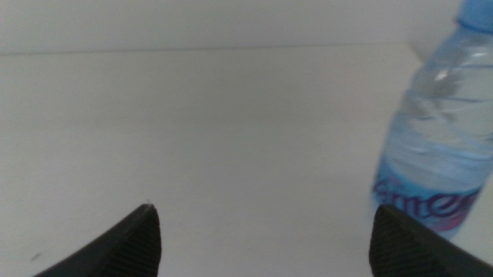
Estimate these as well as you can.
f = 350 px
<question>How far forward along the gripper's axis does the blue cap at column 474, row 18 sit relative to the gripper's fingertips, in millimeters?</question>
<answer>71 mm</answer>
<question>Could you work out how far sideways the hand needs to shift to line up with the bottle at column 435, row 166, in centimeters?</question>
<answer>10.2 cm right</answer>
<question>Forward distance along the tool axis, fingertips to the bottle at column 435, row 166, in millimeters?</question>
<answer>85 mm</answer>
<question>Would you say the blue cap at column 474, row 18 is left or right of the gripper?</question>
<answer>right</answer>
